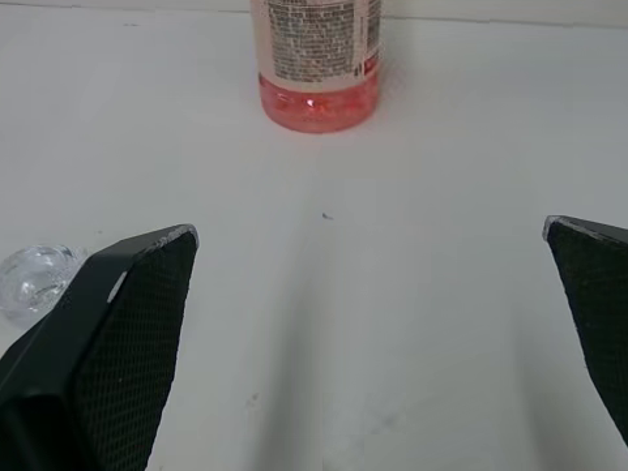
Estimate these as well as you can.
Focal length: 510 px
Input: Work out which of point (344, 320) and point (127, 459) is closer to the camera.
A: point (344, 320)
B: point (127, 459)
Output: B
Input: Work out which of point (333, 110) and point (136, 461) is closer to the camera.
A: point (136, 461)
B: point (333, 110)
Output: A
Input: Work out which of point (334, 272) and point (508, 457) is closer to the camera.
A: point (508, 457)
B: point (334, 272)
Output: A
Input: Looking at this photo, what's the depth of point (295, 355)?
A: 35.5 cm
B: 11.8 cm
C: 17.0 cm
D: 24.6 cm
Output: C
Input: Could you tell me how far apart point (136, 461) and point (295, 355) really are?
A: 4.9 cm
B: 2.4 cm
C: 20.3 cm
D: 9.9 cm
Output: D
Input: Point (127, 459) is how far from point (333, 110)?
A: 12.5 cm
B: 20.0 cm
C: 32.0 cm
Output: B
